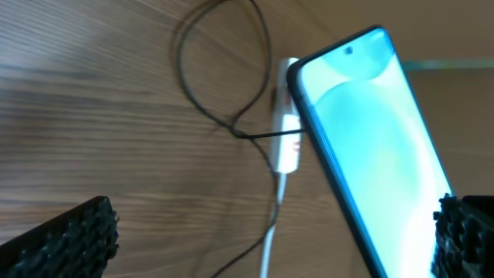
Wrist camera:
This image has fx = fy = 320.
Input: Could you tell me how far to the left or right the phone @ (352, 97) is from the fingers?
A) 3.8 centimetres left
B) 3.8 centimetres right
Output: B) 3.8 centimetres right
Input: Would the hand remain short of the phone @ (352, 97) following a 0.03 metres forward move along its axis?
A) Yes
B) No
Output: A) Yes
